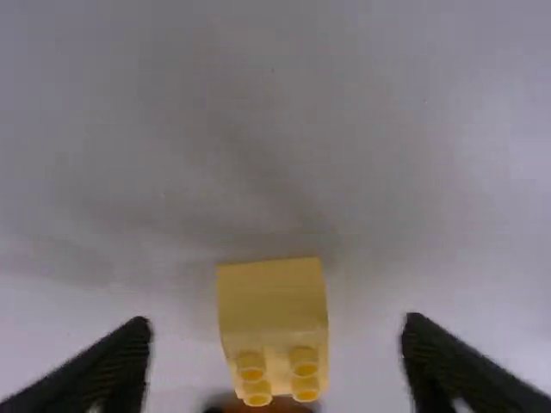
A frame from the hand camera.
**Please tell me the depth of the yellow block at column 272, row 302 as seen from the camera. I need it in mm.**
I'd say 95 mm.

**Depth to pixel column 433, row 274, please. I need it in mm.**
The depth is 114 mm.

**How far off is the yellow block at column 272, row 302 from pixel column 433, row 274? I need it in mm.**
roughly 58 mm

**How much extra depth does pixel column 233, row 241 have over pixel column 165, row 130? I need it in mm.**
by 21 mm

